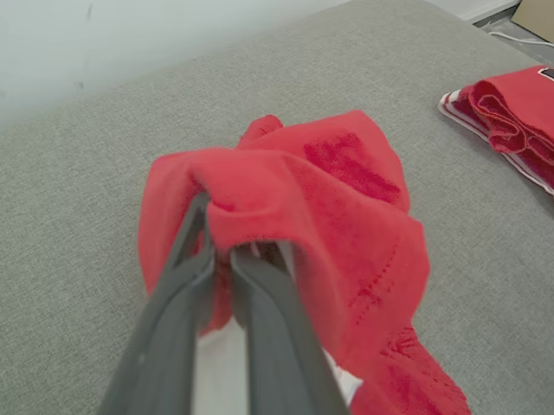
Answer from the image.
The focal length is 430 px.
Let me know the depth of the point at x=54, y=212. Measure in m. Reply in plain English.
In camera coordinates, the point at x=54, y=212 has a depth of 0.27 meters.
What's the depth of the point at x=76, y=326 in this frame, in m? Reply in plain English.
Looking through the camera, the point at x=76, y=326 is about 0.23 meters away.
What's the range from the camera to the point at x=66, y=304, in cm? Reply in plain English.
The point at x=66, y=304 has a depth from the camera of 23 centimeters.
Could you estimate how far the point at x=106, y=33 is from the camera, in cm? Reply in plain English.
The point at x=106, y=33 lies at roughly 45 centimeters from the camera.
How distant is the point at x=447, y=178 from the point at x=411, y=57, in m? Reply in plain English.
The real-world distance between the point at x=411, y=57 and the point at x=447, y=178 is approximately 0.17 meters.
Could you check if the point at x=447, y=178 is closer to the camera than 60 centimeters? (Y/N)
Y
